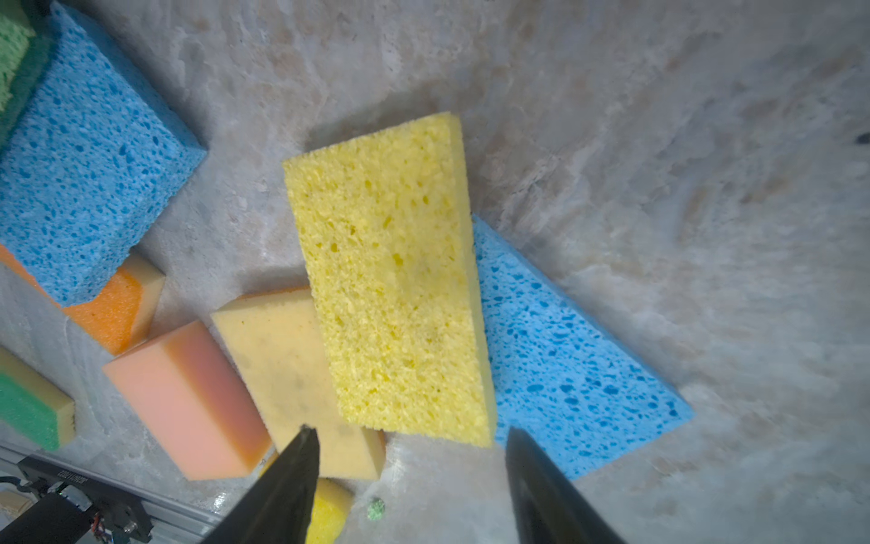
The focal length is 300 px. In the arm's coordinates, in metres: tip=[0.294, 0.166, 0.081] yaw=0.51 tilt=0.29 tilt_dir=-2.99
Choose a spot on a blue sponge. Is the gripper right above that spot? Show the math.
Blue sponge: pixel (101, 153)
Where the gripper would land: (432, 370)
Error right in the picture ≈ -0.164 m
Error up in the picture ≈ 0.079 m
Picture right, in the arm's axes = (cos(yaw), sin(yaw)) = (cos(0.51), sin(0.51)) = (0.873, 0.488)
Picture up, in the arm's axes = (-sin(yaw), cos(yaw)) = (-0.488, 0.873)
Move = error right × picture right + error up × picture up = -0.164 × (0.873, 0.488) + 0.079 × (-0.488, 0.873) = (-0.182, -0.011) m
New position = tip + move = (0.294, 0.166) + (-0.182, -0.011) = (0.112, 0.155) m
Distance to move = √((-0.182)² + (-0.011)²) = 0.182 m
Lined up (within 0.02 m)? 0.182 ≥ 0.02, so no
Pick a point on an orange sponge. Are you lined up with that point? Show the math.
Orange sponge: pixel (116, 316)
Where the gripper would land: (432, 370)
Error right in the picture ≈ -0.207 m
Error up in the picture ≈ -0.012 m, ignoring height (the point only appears above the landing spot because of the viewpoint)
Picture right, in the arm's axes = (cos(yaw), sin(yaw)) = (cos(0.51), sin(0.51)) = (0.873, 0.488)
Picture up, in the arm's axes = (-sin(yaw), cos(yaw)) = (-0.488, 0.873)
Move = error right × picture right + error up × picture up = -0.207 × (0.873, 0.488) + (-0.012) × (-0.488, 0.873) = (-0.175, -0.111) m
New position = tip + move = (0.294, 0.166) + (-0.175, -0.111) = (0.119, 0.055) m
Distance to move = √((-0.175)² + (-0.111)²) = 0.207 m
Lined up (within 0.02 m)? 0.207 ≥ 0.02, so no
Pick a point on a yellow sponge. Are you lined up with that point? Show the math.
Yellow sponge: pixel (379, 191)
Where the gripper would land: (432, 370)
Error right in the picture ≈ -0.024 m
Error up in the picture ≈ 0.066 m
Picture right, in the arm's axes = (cos(yaw), sin(yaw)) = (cos(0.51), sin(0.51)) = (0.873, 0.488)
Picture up, in the arm's axes = (-sin(yaw), cos(yaw)) = (-0.488, 0.873)
Move = error right × picture right + error up × picture up = -0.024 × (0.873, 0.488) + 0.066 × (-0.488, 0.873) = (-0.053, 0.046) m
New position = tip + move = (0.294, 0.166) + (-0.053, 0.046) = (0.241, 0.212) m
Distance to move = √((-0.053)² + 0.046²) = 0.070 m
Lined up (within 0.02 m)? 0.070 ≥ 0.02, so no
